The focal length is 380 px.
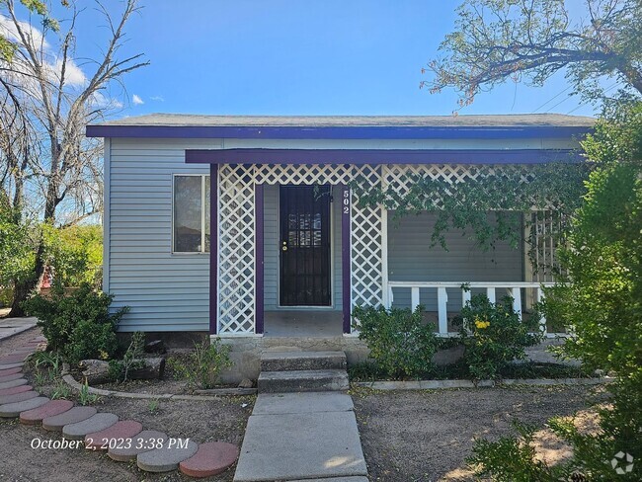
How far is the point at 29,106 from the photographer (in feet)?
20.6

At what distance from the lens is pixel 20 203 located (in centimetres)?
829

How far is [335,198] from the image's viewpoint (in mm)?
6484

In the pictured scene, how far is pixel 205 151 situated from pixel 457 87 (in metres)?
3.68

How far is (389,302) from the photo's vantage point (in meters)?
4.50

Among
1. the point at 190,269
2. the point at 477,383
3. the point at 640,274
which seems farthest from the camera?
the point at 190,269

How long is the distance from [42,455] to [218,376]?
66.0 inches

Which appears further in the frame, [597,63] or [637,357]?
[597,63]

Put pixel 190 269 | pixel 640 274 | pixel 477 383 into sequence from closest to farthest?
1. pixel 640 274
2. pixel 477 383
3. pixel 190 269

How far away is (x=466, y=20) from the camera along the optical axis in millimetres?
5141

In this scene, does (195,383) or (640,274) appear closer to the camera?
(640,274)

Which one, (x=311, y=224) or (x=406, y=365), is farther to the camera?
(x=311, y=224)

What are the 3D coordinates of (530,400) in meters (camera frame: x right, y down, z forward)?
(2.03, 1.54, 3.64)

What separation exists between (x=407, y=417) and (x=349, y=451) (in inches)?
35.1

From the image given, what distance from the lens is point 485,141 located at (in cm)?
564

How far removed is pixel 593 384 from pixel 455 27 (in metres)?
4.79

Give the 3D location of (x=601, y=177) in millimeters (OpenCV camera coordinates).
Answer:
(1165, -265, 1569)

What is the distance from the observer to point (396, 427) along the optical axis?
124 inches

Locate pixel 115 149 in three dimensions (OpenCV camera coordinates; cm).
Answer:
(-317, -141, 582)

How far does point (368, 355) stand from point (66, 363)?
12.7 feet

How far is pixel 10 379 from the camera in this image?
4418mm

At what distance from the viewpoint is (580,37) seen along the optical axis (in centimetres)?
443

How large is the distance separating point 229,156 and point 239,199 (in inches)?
22.9
